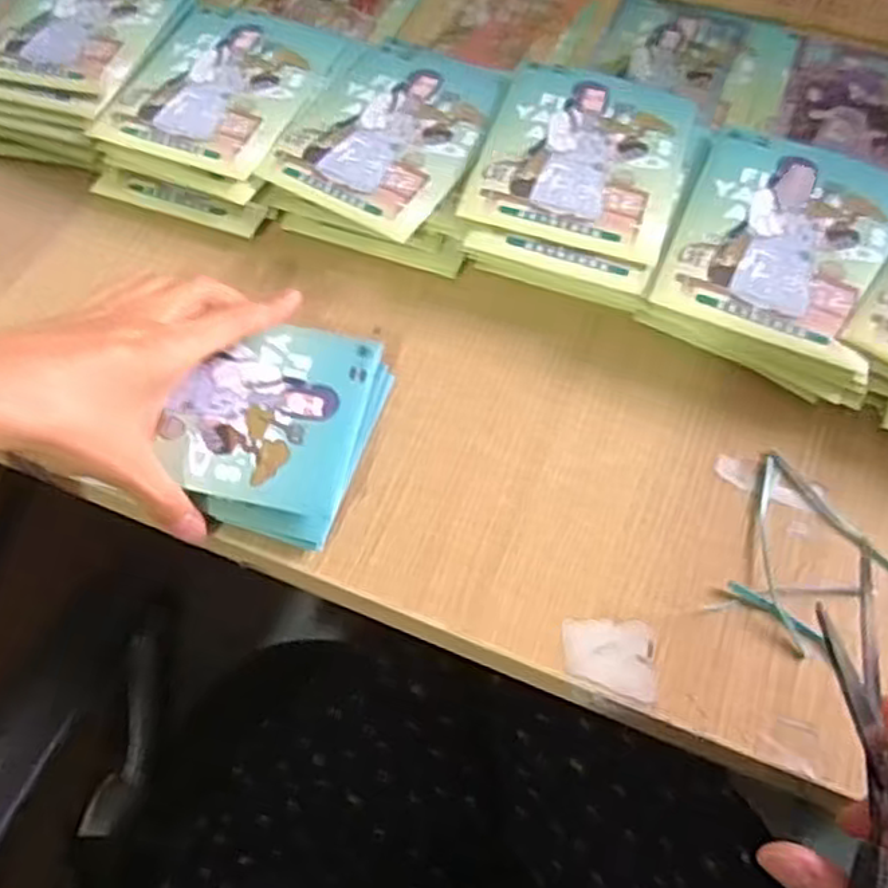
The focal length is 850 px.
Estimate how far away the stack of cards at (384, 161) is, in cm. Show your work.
Opposite edges: (268, 202), (463, 260)
Real size ≈ 12.3 cm
Size in the image = √((463 − 268)² + (260 − 202)²) = 203 px
Distance from the camera = focal length × real size ÷ size in the image = 850 × 12.3 ÷ 203 = 51.5 cm
